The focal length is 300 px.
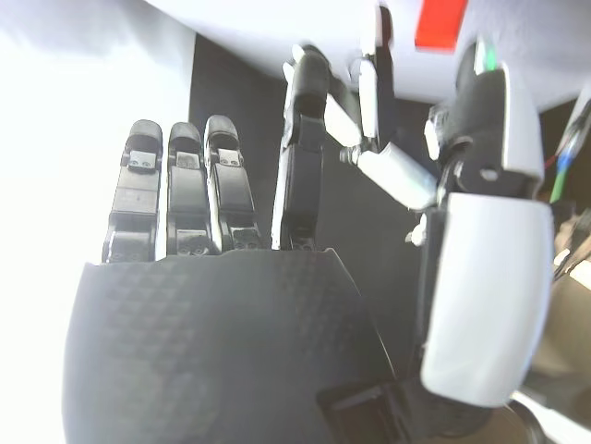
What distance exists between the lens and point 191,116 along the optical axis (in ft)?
1.697
